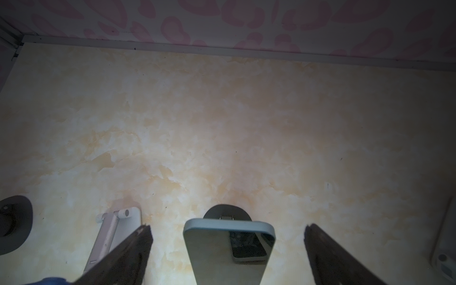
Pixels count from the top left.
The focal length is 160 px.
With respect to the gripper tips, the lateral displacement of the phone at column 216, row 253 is 0.7cm to the left.
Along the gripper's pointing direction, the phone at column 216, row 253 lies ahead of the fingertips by 2.0cm.
